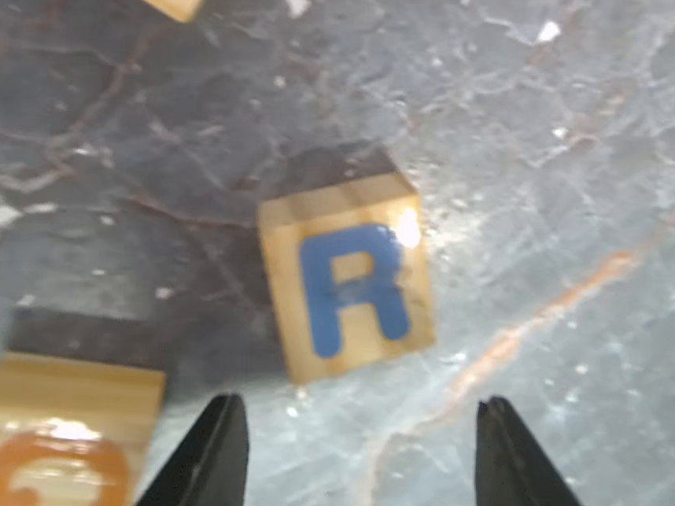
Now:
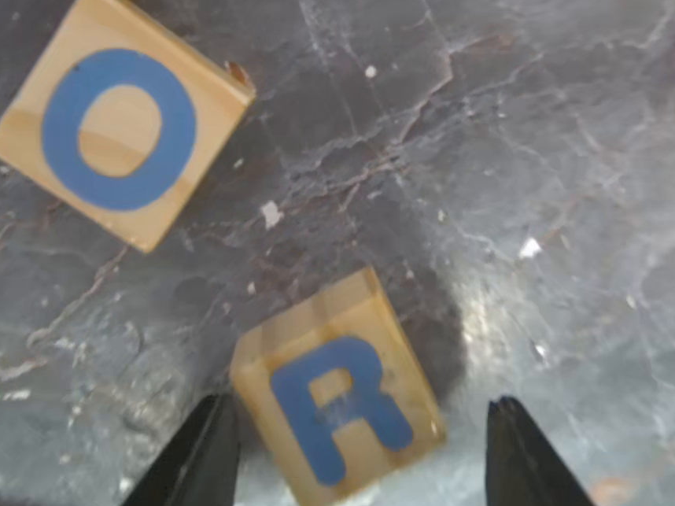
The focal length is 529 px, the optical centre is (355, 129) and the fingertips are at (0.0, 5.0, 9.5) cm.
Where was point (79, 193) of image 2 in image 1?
out of view
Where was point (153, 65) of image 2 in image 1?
out of view
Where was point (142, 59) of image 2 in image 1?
out of view
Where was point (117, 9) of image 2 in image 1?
out of view
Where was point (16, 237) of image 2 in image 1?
[23, 34]
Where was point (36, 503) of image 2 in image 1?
[73, 318]
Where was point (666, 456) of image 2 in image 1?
[667, 227]
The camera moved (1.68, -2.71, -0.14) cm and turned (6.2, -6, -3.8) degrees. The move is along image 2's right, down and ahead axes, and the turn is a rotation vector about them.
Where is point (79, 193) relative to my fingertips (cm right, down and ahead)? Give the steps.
In image 1: out of view, so can't triangulate
Estimated depth ≈ 8.4 cm
Right of the camera = (x - centre x) · depth / focal length = (79 - 355) · 8.4 / 529 = -4.4 cm
Down from the camera = (y - centre y) · depth / focal length = (193 - 129) · 8.4 / 529 = 1.0 cm
From the fingertips = (right, down, depth) - fingertips = (-4.4, 1.0, 8.4) - (0.0, 5.0, 9.5) = (-4.4, -4.0, -1.1) cm
Between the fingers? no
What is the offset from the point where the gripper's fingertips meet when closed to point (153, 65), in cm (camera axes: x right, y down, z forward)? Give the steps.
In image 1: out of view, so can't triangulate
Estimated depth ≈ 8.3 cm
Right of the camera = (x - centre x) · depth / focal length = (153 - 355) · 8.3 / 529 = -3.2 cm
Down from the camera = (y - centre y) · depth / focal length = (65 - 129) · 8.3 / 529 = -1.0 cm
From the fingertips = (right, down, depth) - fingertips = (-3.2, -1.0, 8.3) - (0.0, 5.0, 9.5) = (-3.2, -6.0, -1.2) cm
Between the fingers? no
